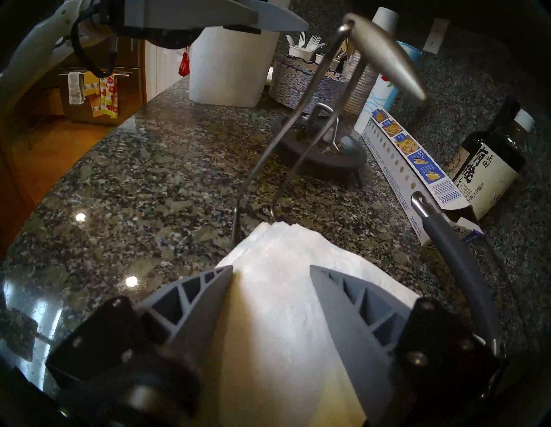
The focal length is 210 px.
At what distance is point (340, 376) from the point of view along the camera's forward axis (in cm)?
8.9

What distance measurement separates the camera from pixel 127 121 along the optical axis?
0.283 m

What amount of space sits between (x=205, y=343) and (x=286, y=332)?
4.0 centimetres

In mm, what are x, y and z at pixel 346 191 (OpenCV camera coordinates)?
(104, -28, 287)

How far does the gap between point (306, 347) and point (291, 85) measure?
0.473 m

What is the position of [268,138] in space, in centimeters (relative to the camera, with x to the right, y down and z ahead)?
(-0.6, -12.1, 34.2)

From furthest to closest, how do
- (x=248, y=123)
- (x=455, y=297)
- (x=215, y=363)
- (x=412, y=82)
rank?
(x=248, y=123) > (x=455, y=297) > (x=215, y=363) > (x=412, y=82)

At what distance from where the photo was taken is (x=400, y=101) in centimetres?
57.3

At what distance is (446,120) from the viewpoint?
16.09 inches

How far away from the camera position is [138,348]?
54 mm

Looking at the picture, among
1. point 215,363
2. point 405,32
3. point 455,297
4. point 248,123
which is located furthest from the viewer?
point 405,32

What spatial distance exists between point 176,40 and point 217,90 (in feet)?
0.767

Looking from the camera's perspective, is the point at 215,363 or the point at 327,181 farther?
the point at 327,181

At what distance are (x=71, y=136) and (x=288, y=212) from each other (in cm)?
226.1

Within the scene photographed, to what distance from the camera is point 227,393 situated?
0.081m

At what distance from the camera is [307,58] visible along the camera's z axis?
2.189 ft

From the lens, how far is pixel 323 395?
0.276ft

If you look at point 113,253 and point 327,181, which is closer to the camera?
point 113,253

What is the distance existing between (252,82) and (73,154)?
5.870 feet

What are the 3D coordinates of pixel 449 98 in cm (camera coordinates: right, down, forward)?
(40.8, -26.2, 39.8)

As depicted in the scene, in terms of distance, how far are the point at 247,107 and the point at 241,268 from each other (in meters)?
0.388

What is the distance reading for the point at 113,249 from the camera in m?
0.150

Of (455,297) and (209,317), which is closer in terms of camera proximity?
(209,317)
